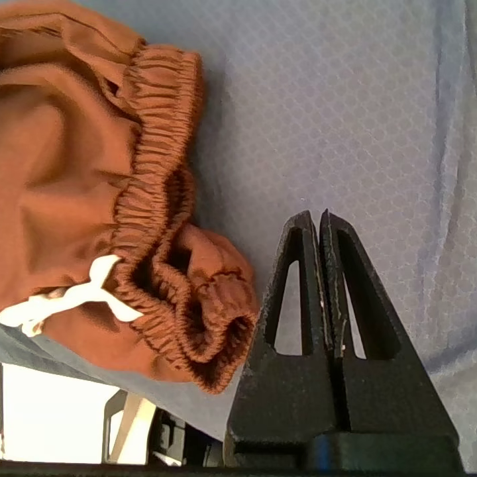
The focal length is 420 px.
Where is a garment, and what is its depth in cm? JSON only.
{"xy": [22, 177], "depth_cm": 29.2}
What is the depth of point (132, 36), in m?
0.258
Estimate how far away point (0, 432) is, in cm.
134.6
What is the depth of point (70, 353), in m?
0.366
